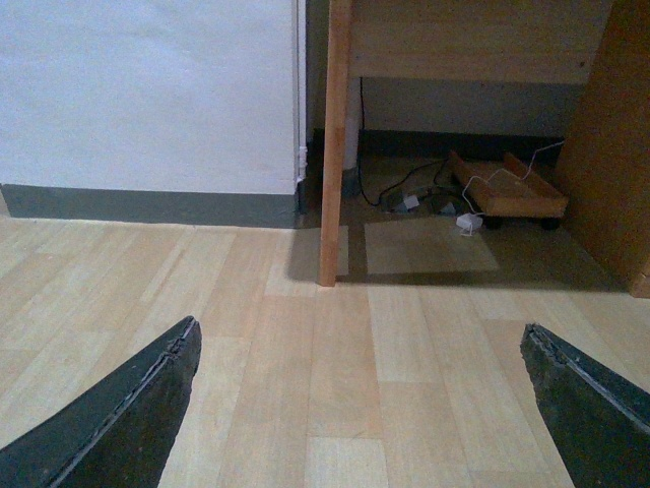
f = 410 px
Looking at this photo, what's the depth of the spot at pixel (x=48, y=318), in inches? 33.8 in
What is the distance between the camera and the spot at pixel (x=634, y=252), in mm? 1002 mm
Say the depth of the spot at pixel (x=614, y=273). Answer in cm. 106.3 cm
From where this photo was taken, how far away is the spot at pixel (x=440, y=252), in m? 1.120 m
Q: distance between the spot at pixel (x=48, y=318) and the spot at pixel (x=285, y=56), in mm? 809 mm
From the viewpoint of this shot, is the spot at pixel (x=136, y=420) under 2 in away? no
